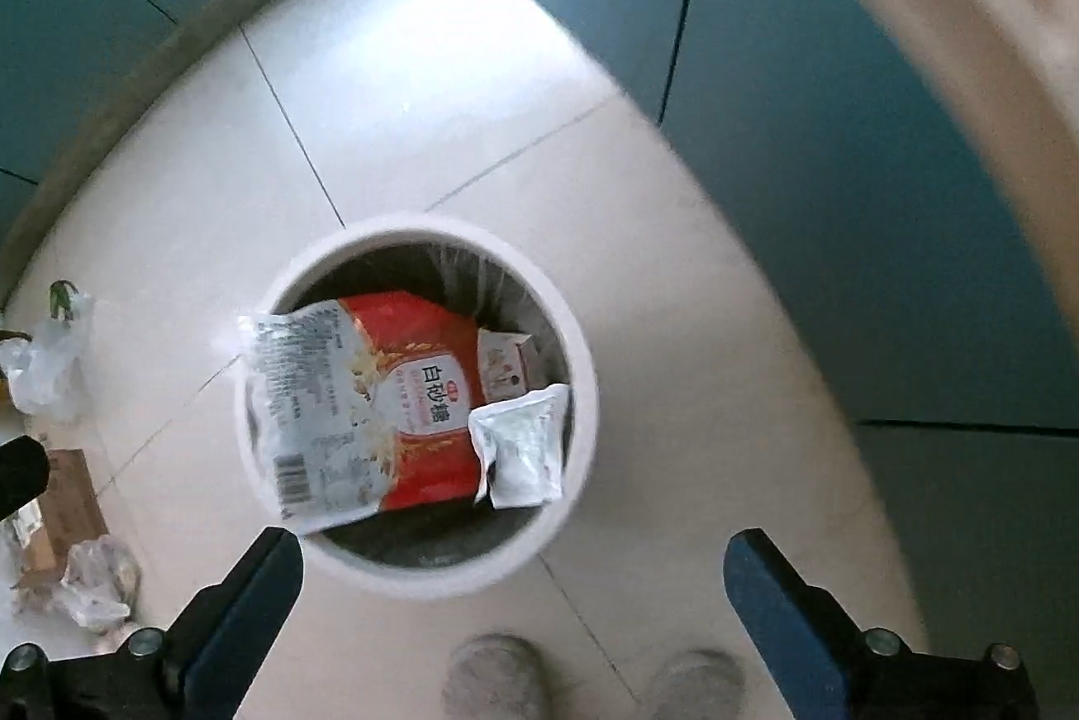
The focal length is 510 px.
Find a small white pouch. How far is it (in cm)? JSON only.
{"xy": [525, 446], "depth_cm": 31.3}
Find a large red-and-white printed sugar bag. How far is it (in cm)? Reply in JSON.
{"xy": [384, 405], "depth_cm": 32.9}
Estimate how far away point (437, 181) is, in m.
0.565
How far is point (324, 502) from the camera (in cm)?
30.2
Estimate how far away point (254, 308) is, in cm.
60.4
